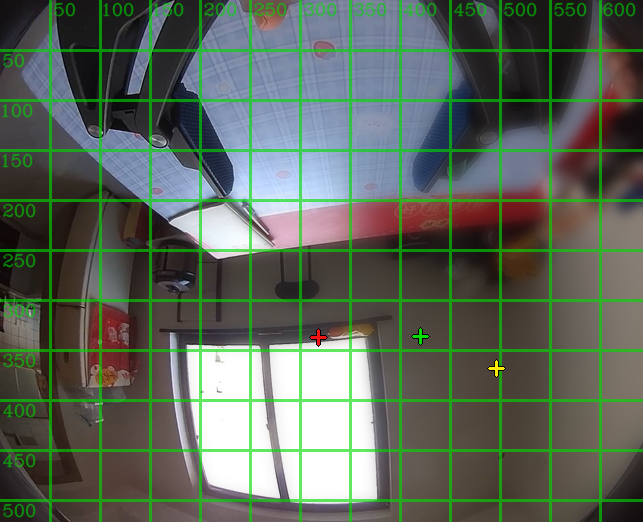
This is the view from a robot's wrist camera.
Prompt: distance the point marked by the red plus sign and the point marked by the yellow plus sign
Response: 4 feet

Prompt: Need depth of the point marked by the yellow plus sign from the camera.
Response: 4 feet

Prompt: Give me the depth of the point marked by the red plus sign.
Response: 5 feet

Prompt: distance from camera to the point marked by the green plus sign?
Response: 4 feet

